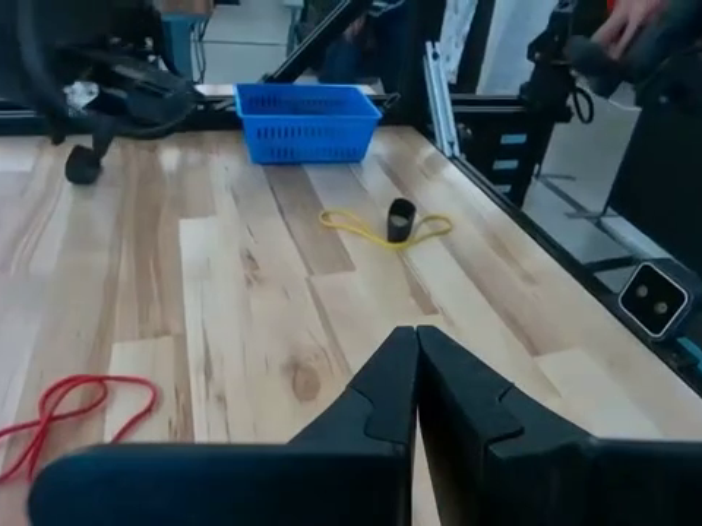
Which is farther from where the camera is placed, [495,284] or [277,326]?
[495,284]

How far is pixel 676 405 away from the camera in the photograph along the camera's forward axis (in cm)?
29.3

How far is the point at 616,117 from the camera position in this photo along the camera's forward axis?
3.408 meters

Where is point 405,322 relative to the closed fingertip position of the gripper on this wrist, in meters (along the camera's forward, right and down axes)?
(0.230, 0.024, 0.022)

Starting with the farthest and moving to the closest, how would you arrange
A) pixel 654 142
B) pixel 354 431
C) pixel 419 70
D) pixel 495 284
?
1. pixel 654 142
2. pixel 419 70
3. pixel 495 284
4. pixel 354 431

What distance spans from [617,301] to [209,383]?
0.304 meters

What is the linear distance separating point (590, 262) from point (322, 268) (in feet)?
5.878

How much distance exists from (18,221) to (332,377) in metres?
0.302

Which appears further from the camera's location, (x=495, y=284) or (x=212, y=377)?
(x=495, y=284)

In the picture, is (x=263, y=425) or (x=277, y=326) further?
(x=277, y=326)

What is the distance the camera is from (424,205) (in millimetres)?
480

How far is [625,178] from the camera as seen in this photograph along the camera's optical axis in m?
2.028

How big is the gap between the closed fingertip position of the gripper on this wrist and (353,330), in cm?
22.1

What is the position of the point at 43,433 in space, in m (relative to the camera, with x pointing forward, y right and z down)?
(0.249, -0.158, 0.088)

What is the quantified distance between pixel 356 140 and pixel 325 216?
0.409 feet

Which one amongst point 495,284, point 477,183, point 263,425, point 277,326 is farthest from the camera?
point 477,183

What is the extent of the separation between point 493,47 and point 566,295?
274.2cm

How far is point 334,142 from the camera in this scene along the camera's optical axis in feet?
1.710

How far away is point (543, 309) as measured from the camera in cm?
36.2

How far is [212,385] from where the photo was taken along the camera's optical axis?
0.283 metres

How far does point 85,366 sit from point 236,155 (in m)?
0.308

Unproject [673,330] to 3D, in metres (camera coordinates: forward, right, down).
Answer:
(0.313, 0.223, 0.047)

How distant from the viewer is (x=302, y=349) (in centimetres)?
31.0

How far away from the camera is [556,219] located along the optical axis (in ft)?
6.995

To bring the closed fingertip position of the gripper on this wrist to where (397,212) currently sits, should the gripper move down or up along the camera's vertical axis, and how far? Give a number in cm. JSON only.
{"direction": "up", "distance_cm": 6.7}

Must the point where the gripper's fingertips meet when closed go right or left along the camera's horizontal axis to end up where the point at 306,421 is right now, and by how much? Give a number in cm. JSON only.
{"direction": "left", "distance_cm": 4.1}

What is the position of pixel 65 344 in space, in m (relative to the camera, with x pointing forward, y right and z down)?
(0.300, -0.176, 0.050)
